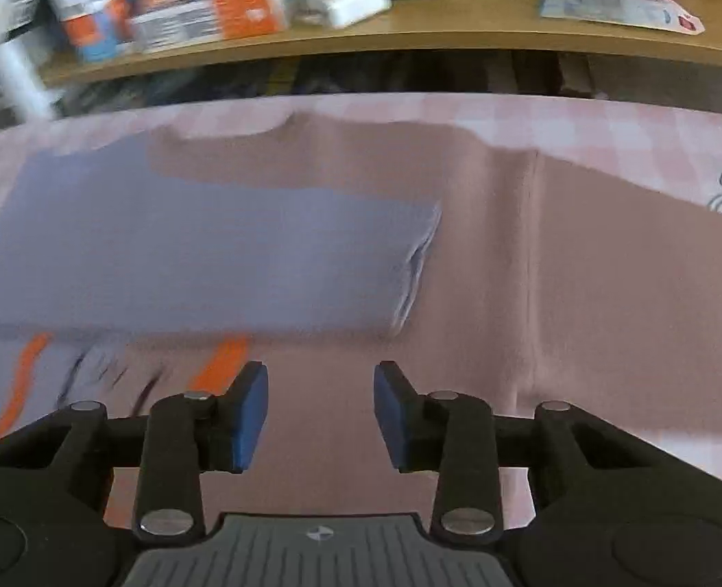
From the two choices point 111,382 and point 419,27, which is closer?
point 111,382

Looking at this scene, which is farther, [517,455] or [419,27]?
[419,27]

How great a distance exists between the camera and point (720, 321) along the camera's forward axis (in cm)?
19.6

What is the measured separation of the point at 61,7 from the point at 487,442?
1.713 ft

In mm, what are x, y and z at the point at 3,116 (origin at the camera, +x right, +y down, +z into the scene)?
(-494, -239, 553)

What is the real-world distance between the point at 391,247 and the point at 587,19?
23.1 centimetres

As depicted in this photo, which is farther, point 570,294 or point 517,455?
point 570,294

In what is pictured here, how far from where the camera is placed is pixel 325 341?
0.744ft

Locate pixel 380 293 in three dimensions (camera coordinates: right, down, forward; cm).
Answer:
(0.9, 0.0, 23.7)

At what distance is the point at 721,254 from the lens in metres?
0.22

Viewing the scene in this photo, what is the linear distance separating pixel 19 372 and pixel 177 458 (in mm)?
245

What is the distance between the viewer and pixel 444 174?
274 mm

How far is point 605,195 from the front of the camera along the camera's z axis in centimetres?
25.6

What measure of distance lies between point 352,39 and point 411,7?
0.06 metres

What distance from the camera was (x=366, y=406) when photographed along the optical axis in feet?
0.67

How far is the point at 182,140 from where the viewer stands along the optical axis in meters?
0.36

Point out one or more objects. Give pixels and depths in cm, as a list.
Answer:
- sweater (402, 289): 23.6 cm
- brown sleeve (677, 289): 21.3 cm

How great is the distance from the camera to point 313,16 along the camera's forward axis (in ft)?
1.19
